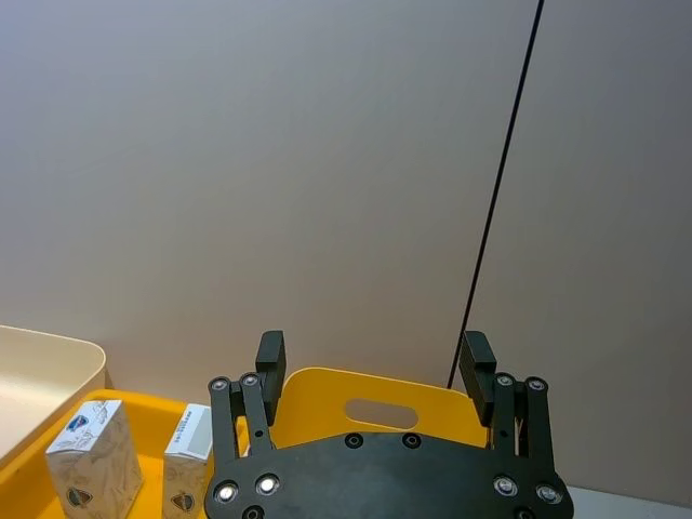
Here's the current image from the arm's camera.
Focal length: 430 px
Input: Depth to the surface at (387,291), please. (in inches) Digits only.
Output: 17.4
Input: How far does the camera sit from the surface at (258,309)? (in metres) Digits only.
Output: 0.466
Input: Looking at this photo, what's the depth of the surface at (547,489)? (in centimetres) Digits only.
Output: 10.8
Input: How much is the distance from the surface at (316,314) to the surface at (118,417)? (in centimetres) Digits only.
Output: 20.7
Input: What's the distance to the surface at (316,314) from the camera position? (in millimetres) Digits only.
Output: 460
